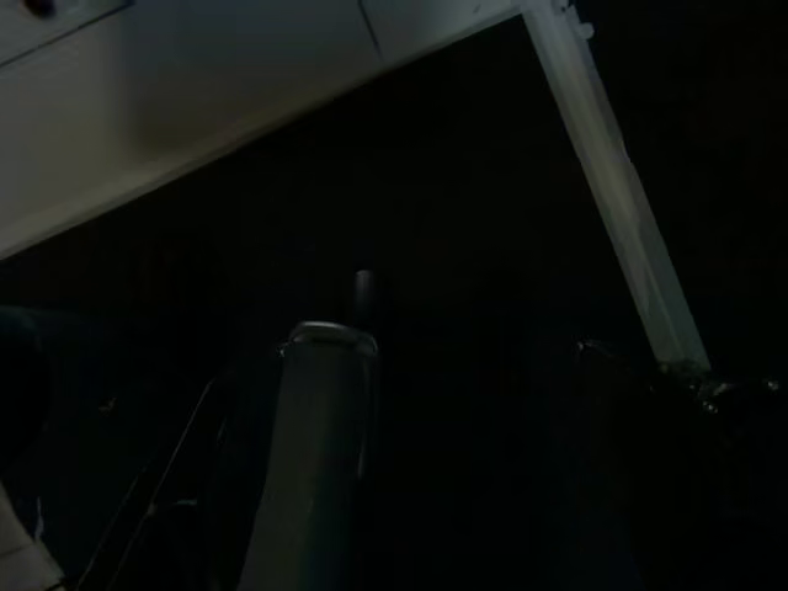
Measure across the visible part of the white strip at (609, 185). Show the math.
Actual size ≈ 6.0 cm
Endpoints: (592, 192), (637, 175)
Size in pixels = √((637 - 592)² + (192 - 175)²) = 48 px
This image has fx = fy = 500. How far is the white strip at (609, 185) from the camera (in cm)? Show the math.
Depth = focal length × actual size / size in pixels = 500 × 6.0 / 48 = 62.5 cm
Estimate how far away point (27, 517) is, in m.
0.751
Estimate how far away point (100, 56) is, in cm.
61.8
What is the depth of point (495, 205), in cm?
64.4
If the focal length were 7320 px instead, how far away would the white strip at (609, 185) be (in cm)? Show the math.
Depth = focal length × actual size / size in pixels = 7320 × 6.0 / 48 = 915.0 cm
